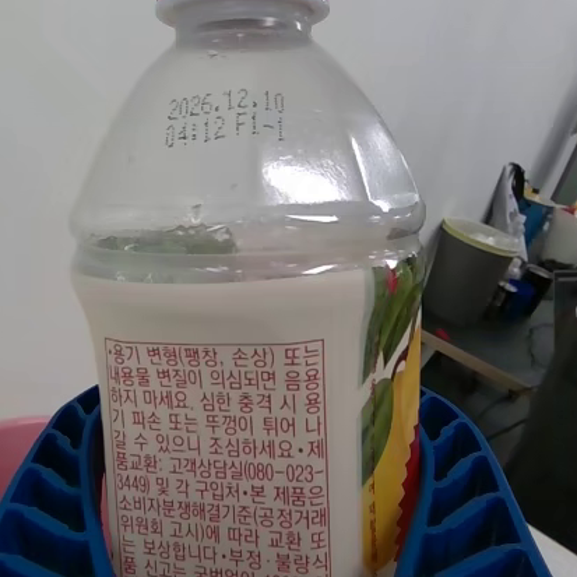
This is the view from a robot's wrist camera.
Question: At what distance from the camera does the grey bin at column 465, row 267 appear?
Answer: About 137.6 cm.

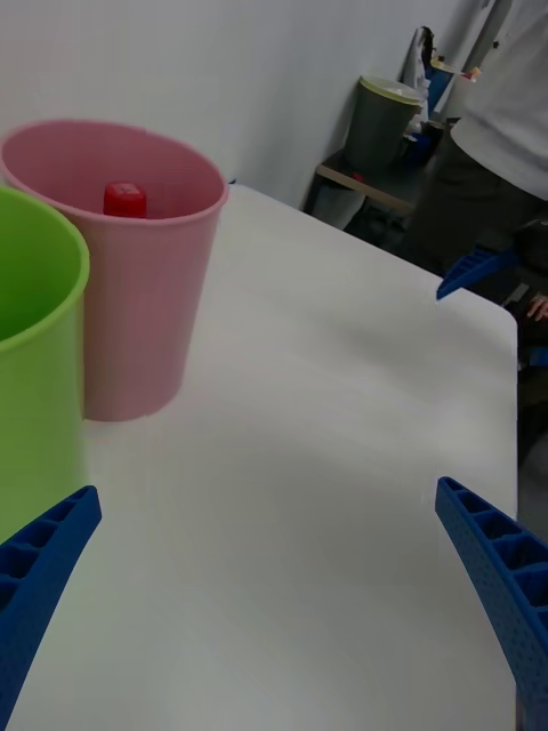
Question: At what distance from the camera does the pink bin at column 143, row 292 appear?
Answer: About 33.1 cm.

